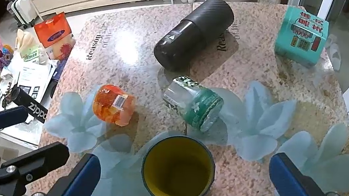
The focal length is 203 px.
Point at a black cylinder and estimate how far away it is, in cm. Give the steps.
Position in the image: (194, 39)
Edges: (181, 19), (206, 47)
Apparent size = sqrt((206 - 181)**2 + (47 - 19)**2) = 38 px
Real size ~ 7.2 cm
Depth = focal length * real size / apparent size = 203 * 7.2 / 38 = 38.5 cm
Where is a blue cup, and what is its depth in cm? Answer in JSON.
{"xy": [178, 175], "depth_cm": 28.3}
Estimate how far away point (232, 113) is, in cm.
34.6
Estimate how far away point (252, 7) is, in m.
0.486
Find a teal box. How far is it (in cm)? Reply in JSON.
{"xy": [301, 41], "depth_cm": 31.9}
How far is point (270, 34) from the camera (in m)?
0.430
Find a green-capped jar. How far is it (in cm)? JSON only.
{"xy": [194, 104], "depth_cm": 29.2}
